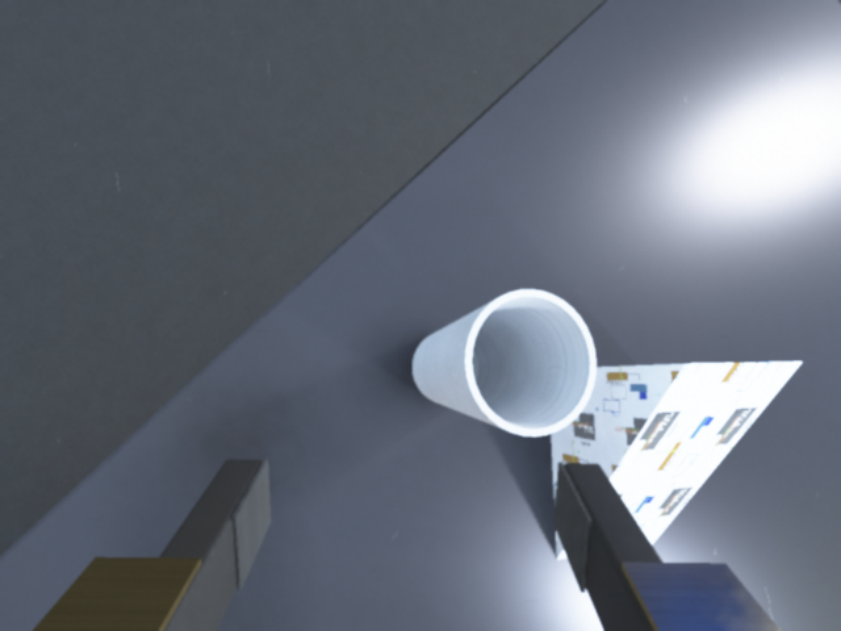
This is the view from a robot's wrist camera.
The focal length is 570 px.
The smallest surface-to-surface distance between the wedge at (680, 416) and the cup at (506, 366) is 0.04 m.
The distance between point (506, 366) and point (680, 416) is 0.09 m.
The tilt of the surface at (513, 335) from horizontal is 85 deg.
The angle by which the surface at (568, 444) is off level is 90 deg.
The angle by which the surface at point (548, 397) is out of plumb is 5 deg.
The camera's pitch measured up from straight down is 19 deg.
